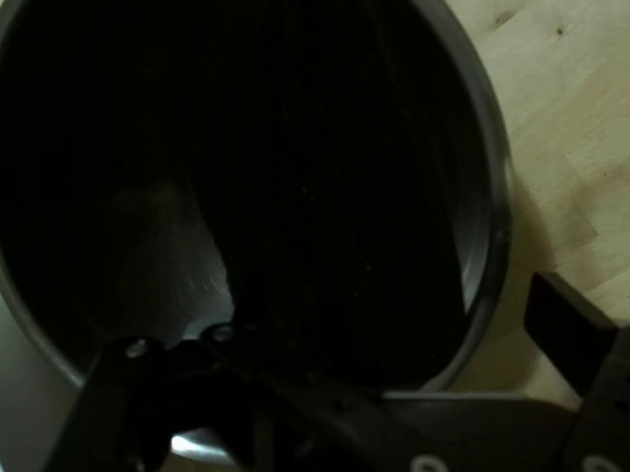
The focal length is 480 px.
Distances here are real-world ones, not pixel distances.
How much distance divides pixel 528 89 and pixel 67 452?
0.250 metres

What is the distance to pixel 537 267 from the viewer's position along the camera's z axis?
268mm

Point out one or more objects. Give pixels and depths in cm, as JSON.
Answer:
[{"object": "bench", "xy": [625, 216], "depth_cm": 25.1}]

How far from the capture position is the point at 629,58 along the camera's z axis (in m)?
0.233

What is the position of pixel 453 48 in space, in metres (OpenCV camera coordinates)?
(0.042, -0.057, 0.146)

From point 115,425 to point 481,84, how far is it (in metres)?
0.131

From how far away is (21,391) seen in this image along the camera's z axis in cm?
20.7

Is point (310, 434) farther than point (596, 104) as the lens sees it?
No

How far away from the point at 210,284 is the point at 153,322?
0.041 m

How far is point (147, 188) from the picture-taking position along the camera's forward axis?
0.264 m

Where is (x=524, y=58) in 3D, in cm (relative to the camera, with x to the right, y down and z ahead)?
(10.5, -8.9, 24.3)

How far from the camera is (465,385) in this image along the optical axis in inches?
11.73

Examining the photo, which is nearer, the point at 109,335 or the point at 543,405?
the point at 543,405

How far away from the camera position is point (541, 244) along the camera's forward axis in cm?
26.5

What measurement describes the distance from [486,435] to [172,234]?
0.740ft

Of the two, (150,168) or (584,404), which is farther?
(150,168)

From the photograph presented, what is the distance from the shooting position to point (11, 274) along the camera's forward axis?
21.1cm

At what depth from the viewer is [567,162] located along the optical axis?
0.824 ft
